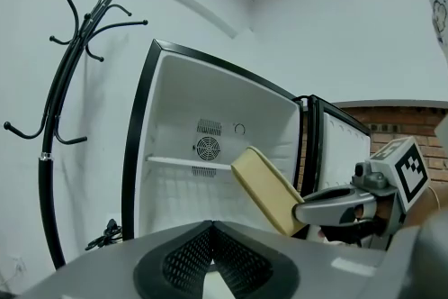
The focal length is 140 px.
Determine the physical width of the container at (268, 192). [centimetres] I'd estimate 5.4 centimetres.
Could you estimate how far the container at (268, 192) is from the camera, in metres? 0.180 metres.
